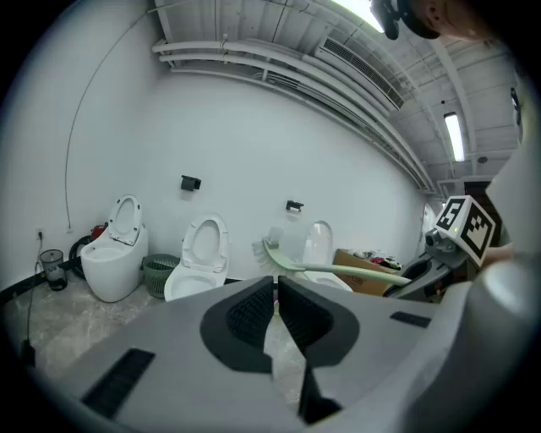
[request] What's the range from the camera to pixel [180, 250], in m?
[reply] 1.20 m
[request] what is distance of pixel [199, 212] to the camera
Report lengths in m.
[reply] 1.23 m
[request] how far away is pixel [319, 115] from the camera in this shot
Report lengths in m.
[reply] 1.46 m
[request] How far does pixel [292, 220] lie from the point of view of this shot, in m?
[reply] 1.48 m
